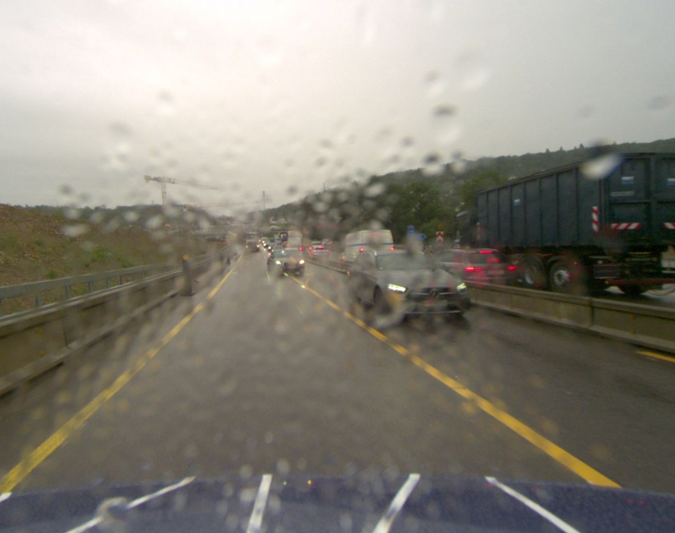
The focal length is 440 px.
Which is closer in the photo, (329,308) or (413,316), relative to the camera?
(413,316)

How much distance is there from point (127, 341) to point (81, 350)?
1419mm

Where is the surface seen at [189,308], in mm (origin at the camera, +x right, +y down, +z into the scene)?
(-4562, 1254, 12586)

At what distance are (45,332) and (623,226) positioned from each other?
1281cm

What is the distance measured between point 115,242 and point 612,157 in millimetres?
33292

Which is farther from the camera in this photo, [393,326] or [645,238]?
[645,238]

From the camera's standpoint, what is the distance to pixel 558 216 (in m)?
14.1

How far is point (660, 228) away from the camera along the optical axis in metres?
11.7

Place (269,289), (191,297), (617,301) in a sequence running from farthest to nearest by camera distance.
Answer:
(269,289) > (191,297) > (617,301)

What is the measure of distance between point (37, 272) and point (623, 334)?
18052mm

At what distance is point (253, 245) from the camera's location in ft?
247

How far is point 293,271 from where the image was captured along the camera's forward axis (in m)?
25.8

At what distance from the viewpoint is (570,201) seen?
1353 centimetres

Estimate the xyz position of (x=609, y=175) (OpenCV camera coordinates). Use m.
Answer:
(6.64, -2.32, 12.22)

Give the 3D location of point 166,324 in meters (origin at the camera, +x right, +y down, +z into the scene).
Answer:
(-4.10, 1.37, 9.77)

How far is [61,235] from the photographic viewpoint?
24527mm

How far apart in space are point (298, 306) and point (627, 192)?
853 cm

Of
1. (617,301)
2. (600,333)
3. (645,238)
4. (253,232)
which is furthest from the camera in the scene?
(253,232)

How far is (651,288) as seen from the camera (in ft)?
38.4

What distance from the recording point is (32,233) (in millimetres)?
21242

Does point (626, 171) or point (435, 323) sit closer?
point (435, 323)

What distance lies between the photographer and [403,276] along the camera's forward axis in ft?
33.9

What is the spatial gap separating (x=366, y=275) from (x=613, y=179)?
6.59m
